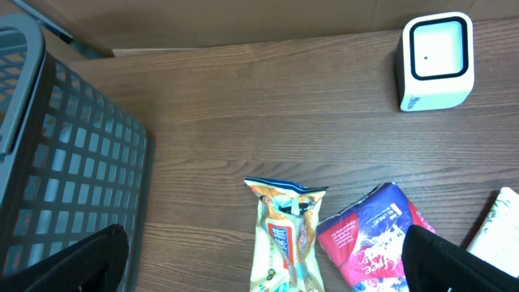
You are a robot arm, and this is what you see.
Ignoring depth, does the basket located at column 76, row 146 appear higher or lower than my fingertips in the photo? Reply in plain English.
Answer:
In the photo, the basket located at column 76, row 146 appears higher than the fingertips.
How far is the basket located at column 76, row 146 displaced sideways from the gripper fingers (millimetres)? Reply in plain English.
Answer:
Centering the tool tip on the basket located at column 76, row 146 calls for a sideways translation of 240 millimetres left.
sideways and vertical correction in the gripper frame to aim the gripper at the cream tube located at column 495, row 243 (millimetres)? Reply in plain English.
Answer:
In the end effector's frame, pointing the fingers straight at the cream tube located at column 495, row 243 calls for a shift of 298 millimetres right and 184 millimetres down.
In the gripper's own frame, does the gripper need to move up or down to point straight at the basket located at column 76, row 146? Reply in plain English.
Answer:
In gripper coordinates, pointing straight at the basket located at column 76, row 146 requires the gripper to move down.
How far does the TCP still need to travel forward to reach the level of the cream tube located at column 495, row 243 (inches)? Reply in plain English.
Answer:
The approach-axis offset between the TCP and the cream tube located at column 495, row 243 is 6.8 inches.
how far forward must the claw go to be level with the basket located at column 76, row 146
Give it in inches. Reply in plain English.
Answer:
The forward distance from the fingertips along the approach axis to the basket located at column 76, row 146 is 9.3 inches.
